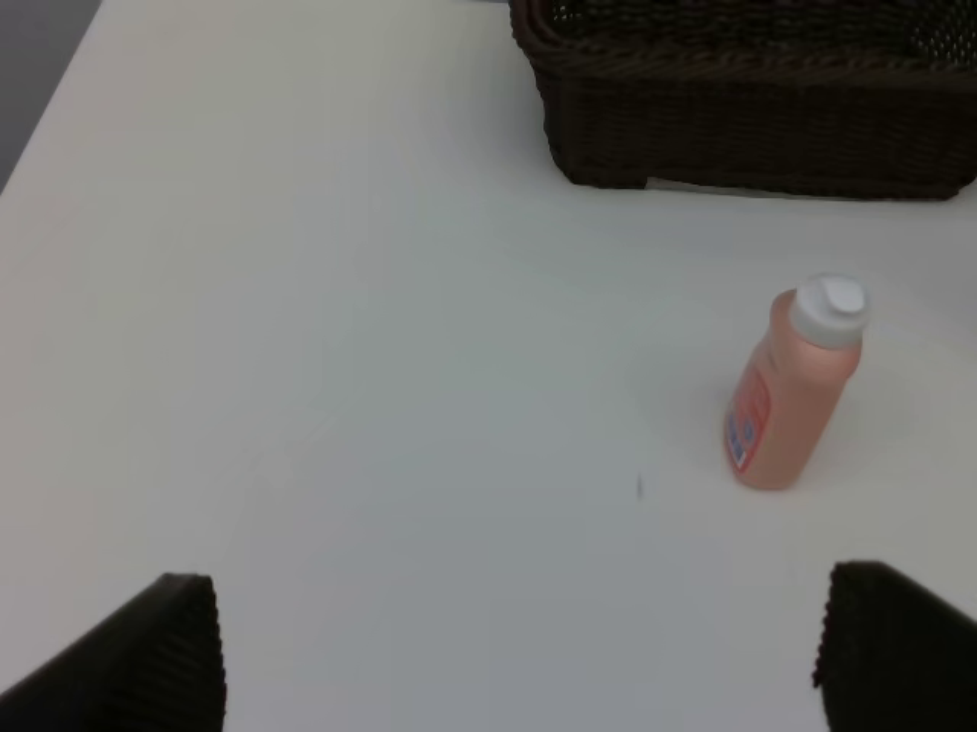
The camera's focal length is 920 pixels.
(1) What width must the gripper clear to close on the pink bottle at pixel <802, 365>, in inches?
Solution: Approximately 1.5 inches
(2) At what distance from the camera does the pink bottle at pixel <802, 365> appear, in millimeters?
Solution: Approximately 342 millimeters
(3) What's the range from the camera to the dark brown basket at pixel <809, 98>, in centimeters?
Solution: Approximately 45.7 centimeters
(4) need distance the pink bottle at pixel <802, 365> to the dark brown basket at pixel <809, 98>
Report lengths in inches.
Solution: Approximately 7.1 inches
